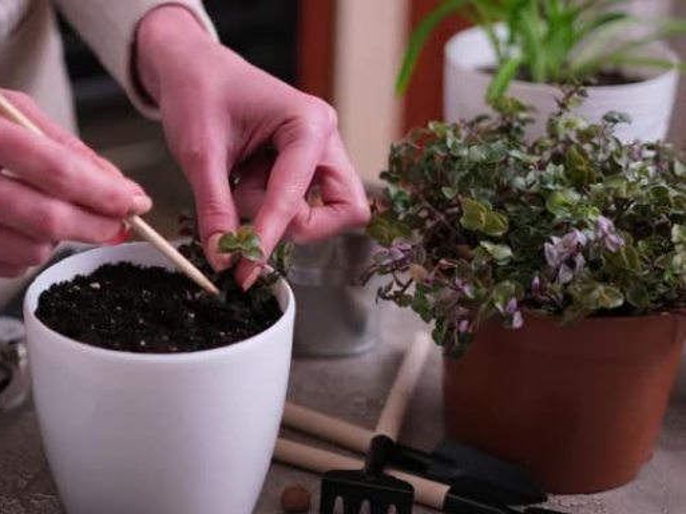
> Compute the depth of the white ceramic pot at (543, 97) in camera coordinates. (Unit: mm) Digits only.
1145
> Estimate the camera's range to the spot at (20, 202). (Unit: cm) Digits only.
79.8
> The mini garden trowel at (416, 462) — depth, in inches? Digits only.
36.1
